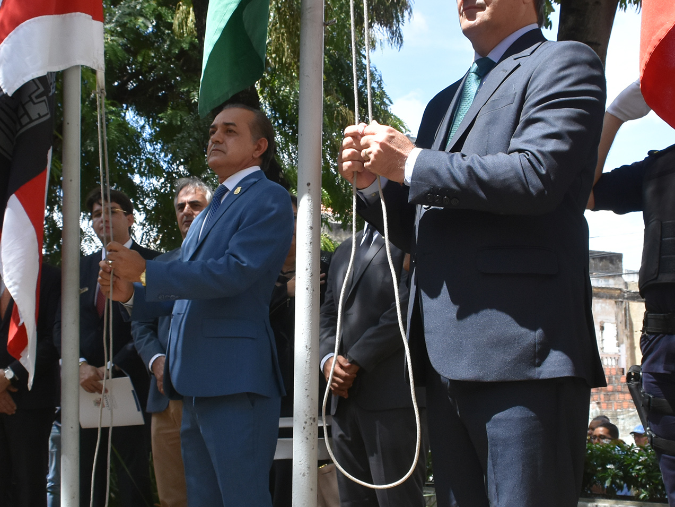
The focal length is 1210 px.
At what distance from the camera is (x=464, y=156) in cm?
285

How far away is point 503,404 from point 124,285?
179cm

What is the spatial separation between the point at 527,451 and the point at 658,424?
1.29m

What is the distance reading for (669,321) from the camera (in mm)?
3966

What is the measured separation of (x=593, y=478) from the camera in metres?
7.71

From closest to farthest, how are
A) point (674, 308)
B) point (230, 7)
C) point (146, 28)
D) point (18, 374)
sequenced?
point (230, 7) < point (674, 308) < point (18, 374) < point (146, 28)

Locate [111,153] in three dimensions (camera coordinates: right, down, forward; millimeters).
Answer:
(-2586, -1146, 13952)

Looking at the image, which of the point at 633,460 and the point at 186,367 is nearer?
the point at 186,367

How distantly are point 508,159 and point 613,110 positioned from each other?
3.87 feet

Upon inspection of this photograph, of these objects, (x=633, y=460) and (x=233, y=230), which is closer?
(x=233, y=230)

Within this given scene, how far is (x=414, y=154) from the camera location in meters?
2.89

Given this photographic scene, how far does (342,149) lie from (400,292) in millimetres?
2217

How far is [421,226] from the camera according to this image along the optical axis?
3.15m

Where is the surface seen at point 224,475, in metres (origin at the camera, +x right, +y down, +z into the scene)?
(-0.40, 0.79, 4.34)

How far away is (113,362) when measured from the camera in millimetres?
6614

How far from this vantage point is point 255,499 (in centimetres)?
432

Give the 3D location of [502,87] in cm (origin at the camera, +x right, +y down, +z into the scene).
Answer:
(43, -43, 314)

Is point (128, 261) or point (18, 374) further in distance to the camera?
point (18, 374)

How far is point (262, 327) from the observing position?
15.0 ft

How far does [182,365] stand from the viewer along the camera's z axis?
441cm

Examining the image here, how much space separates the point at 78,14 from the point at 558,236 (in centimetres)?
232

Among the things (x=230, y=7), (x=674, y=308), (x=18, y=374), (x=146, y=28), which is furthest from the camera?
(x=146, y=28)

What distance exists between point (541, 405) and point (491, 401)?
120 mm
